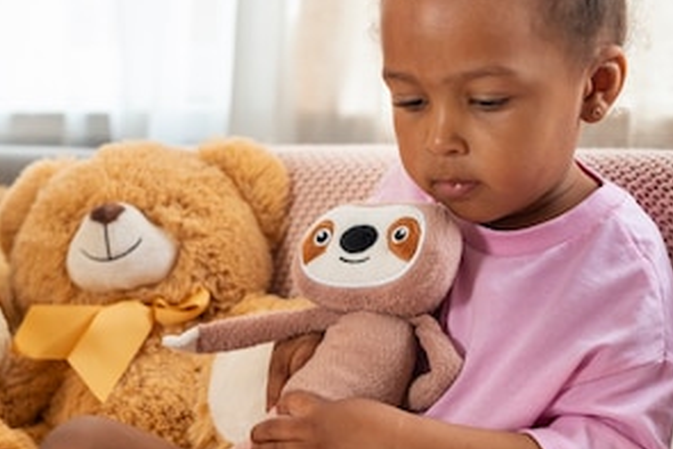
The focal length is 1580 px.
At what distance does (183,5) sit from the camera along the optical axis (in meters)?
2.12

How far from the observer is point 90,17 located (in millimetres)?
2178

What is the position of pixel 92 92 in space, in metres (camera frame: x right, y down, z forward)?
(-0.34, -0.18, 2.19)

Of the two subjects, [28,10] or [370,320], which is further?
[28,10]

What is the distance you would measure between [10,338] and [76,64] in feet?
2.56

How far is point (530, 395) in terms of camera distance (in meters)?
1.16

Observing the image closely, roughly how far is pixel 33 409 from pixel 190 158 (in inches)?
11.1

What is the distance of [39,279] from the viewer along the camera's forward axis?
4.90 feet

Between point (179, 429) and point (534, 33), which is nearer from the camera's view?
point (534, 33)

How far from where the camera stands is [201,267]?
1.45 meters

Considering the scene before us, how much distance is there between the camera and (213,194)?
1488mm

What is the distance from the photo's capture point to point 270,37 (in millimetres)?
2035

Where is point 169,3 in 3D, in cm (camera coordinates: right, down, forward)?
(-22, -29, 211)

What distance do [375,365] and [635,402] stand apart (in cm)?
19

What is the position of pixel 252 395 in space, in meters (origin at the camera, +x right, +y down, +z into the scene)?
(-0.07, 0.14, 1.33)

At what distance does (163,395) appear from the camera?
139 centimetres

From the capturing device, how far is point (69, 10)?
2178 mm

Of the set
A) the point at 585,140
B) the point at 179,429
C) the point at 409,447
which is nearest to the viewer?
the point at 409,447

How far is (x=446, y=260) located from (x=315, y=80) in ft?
2.80

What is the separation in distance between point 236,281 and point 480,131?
372mm

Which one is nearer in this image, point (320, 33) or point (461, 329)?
point (461, 329)

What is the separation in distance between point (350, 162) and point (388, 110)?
432mm

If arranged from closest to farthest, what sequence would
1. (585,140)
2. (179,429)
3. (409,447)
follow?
(409,447) → (179,429) → (585,140)
